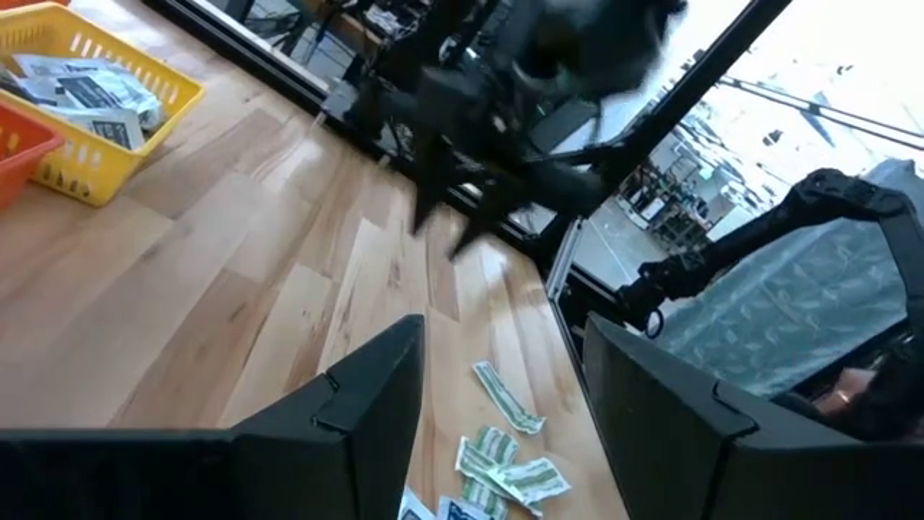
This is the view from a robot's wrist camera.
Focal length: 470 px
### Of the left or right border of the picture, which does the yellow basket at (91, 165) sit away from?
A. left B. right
B. right

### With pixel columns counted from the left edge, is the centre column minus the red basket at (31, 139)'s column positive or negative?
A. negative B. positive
B. positive

